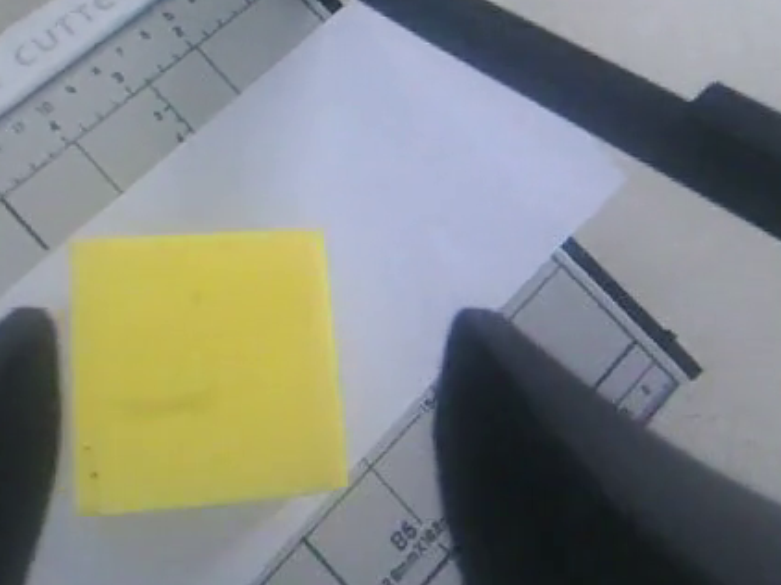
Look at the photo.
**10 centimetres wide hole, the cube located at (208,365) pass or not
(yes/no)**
yes

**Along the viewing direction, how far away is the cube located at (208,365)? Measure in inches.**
Around 8.2 inches.

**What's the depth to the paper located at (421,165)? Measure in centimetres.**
I'd estimate 28.9 centimetres.

